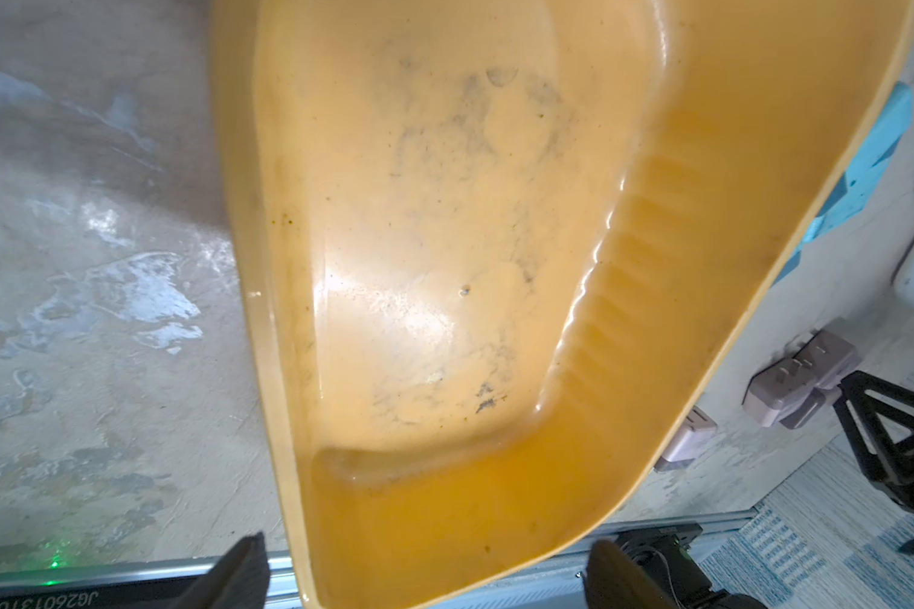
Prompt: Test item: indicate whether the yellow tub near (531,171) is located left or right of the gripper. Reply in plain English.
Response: Should be right.

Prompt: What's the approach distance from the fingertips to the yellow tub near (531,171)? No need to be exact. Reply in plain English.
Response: Close to 99 millimeters.

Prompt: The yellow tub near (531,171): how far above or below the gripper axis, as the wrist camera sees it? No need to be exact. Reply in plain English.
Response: 70 millimeters up in the wrist view.

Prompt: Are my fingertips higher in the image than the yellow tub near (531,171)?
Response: No.

